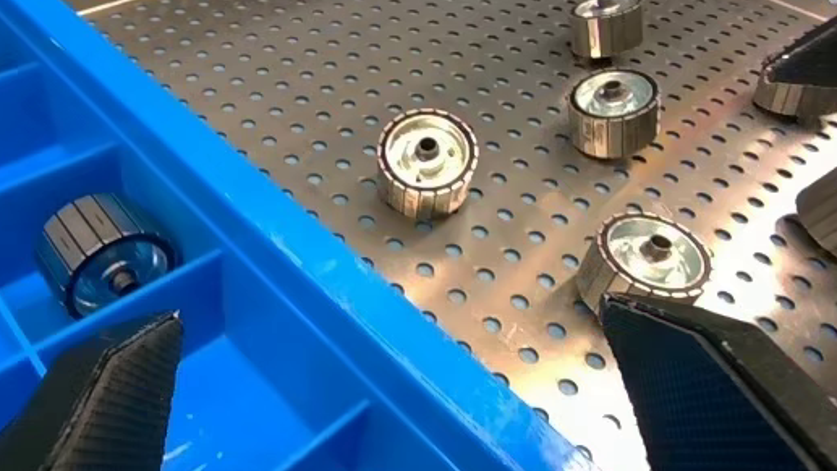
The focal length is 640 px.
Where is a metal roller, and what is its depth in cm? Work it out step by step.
Location: (428, 149)
Opposite edges: (428, 109), (428, 217)
Apparent size = 217 − 109 = 108 px
Physical size ≈ 4.4 cm
Distance = focal length × physical size ÷ apparent size = 640 × 4.4 ÷ 108 = 26.1 cm
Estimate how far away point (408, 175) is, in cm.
24.9
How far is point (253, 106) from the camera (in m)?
0.304
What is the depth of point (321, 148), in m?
0.287
